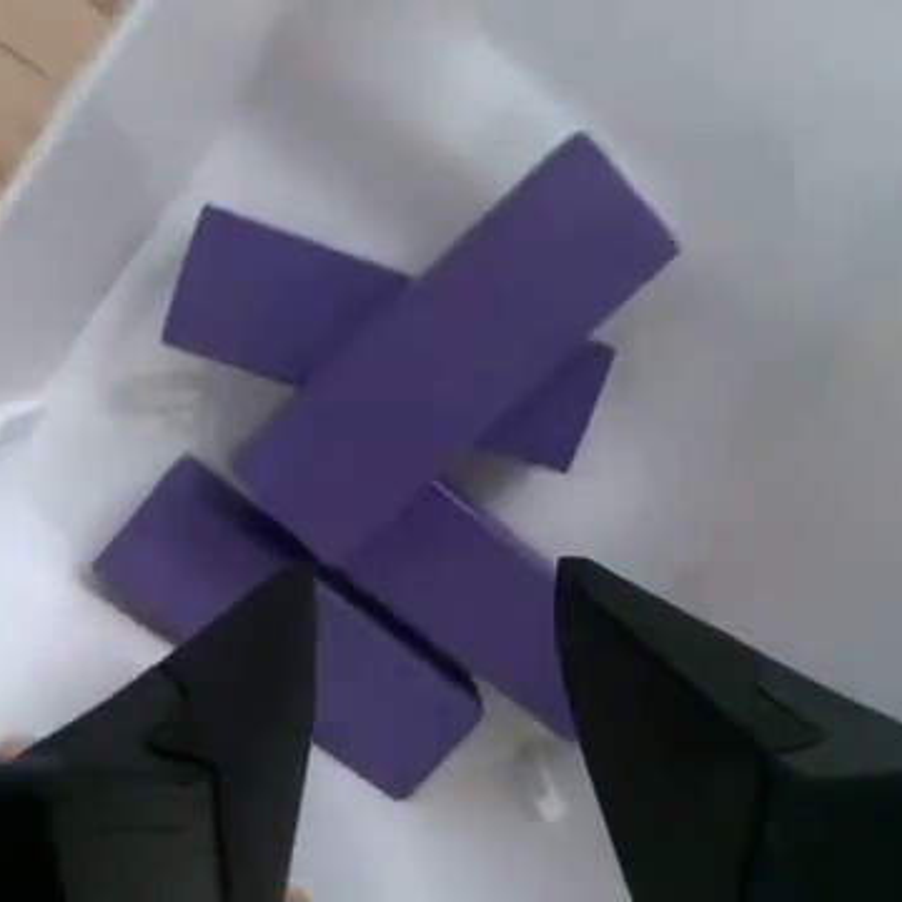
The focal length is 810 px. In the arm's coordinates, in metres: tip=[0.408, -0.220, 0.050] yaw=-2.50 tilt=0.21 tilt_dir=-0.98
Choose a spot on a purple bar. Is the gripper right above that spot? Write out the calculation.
Purple bar: at (449, 572)
Going straight down, the gripper lands at: (425, 526)
Offset right in the picture ~ 0.004 m
Offset up in the picture ~ -0.009 m
Picture right, in the arm's axes = (cos(yaw), sin(yaw)) = (cos(-2.50), sin(-2.50)) = (-0.801, -0.598)
Picture up, in the arm's axes = (-sin(yaw), cos(yaw)) = (0.598, -0.801)
Move = offset right * picture right + offset up * picture up = 0.004 * (-0.801, -0.598) + (-0.009) * (0.598, -0.801) = (-0.009, 0.005) m
Goal = tip + move = (0.408, -0.220) + (-0.009, 0.005) = (0.399, -0.215) m
Length of the move = sqrt((-0.009)**2 + 0.005**2) = 0.010 m
Lined up (within 0.02 m)? 0.010 < 0.02, so yes
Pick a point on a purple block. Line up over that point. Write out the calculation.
Purple block: at (562, 251)
Going straight down, the gripper lands at: (425, 526)
Offset right in the picture ~ 0.020 m
Offset up in the picture ~ 0.046 m
Picture right, in the arm's axes = (cos(yaw), sin(yaw)) = (cos(-2.50), sin(-2.50)) = (-0.801, -0.598)
Picture up, in the arm's axes = (-sin(yaw), cos(yaw)) = (0.598, -0.801)
Move = offset right * picture right + offset up * picture up = 0.020 * (-0.801, -0.598) + 0.046 * (0.598, -0.801) = (0.011, -0.049) m
Goal = tip + move = (0.408, -0.220) + (0.011, -0.049) = (0.419, -0.269) m
Length of the move = sqrt(0.011**2 + (-0.049)**2) = 0.050 m
Lined up already (within 0.02 m)? 0.050 >= 0.02, so no
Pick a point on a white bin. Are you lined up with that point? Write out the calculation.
White bin: at (863, 477)
Going straight down, the gripper lands at: (425, 526)
Offset right in the picture ~ 0.090 m
Offset up in the picture ~ 0.005 m
Picture right, in the arm's axes = (cos(yaw), sin(yaw)) = (cos(-2.50), sin(-2.50)) = (-0.801, -0.598)
Picture up, in the arm's axes = (-sin(yaw), cos(yaw)) = (0.598, -0.801)
Move = offset right * picture right + offset up * picture up = 0.090 * (-0.801, -0.598) + 0.005 * (0.598, -0.801) = (-0.069, -0.058) m
Goal = tip + move = (0.408, -0.220) + (-0.069, -0.058) = (0.339, -0.278) m
Length of the move = sqrt((-0.069)**2 + (-0.058)**2) = 0.090 m
Lined up (within 0.02 m)? 0.090 >= 0.02, so no
